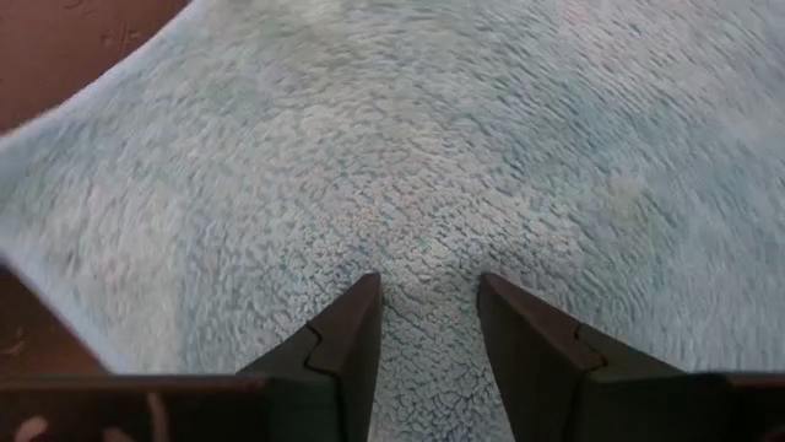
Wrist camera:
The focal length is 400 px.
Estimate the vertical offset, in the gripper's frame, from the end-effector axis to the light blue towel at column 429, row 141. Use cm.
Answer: up: 3.9 cm
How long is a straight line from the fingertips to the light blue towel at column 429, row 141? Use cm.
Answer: 4.4 cm
